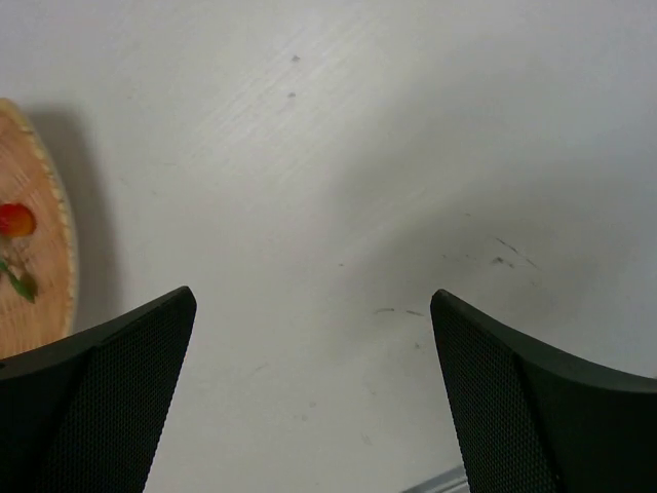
Q1. Which would the camera see as farther away: the surface at (x=342, y=310) or the surface at (x=575, y=233)?
(A) the surface at (x=575, y=233)
(B) the surface at (x=342, y=310)
A1. B

Q2. Give me the depth of the surface at (x=214, y=150).
(A) 17cm
(B) 28cm
A2. B

Q3. For the log: distance between the surface at (x=342, y=310) and the surface at (x=366, y=164)?
(A) 11cm
(B) 7cm
A3. A

